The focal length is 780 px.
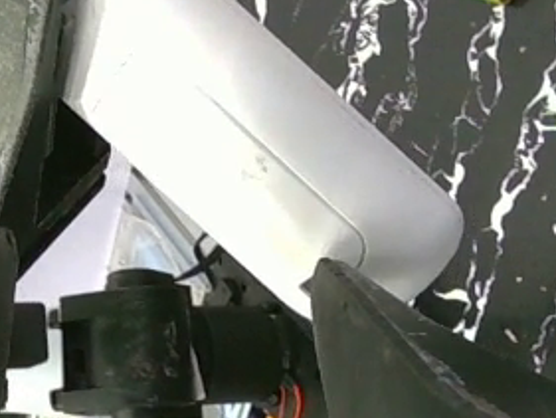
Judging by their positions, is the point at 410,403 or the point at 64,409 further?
the point at 64,409

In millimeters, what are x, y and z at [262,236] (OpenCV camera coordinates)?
(-4, 6, 159)

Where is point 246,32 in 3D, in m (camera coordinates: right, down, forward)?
(-0.006, -0.034, 0.149)

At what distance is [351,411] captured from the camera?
0.411 feet

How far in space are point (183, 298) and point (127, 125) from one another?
0.995 feet

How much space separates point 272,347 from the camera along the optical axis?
49.5 cm

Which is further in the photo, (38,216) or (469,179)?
(469,179)

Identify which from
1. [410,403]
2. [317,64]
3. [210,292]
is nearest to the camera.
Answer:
[410,403]

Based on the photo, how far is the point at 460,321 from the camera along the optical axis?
1.322 ft

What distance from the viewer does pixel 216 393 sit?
1.565 ft

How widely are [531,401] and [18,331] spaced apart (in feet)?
1.278

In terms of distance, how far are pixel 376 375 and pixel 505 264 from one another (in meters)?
0.284

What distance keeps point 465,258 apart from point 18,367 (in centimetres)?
25.0

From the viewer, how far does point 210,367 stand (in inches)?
18.54

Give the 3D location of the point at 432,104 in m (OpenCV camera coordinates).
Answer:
(0.081, -0.056, 0.426)

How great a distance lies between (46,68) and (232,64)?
3.8 centimetres

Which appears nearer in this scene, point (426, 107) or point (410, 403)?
point (410, 403)

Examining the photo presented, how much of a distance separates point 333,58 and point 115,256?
0.375 metres

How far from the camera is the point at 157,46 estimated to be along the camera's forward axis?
0.147 m

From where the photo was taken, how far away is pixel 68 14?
0.489ft

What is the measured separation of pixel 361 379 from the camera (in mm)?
120

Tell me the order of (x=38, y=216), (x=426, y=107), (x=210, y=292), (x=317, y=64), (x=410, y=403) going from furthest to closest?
(x=210, y=292), (x=317, y=64), (x=426, y=107), (x=38, y=216), (x=410, y=403)

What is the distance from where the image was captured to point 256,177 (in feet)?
0.501
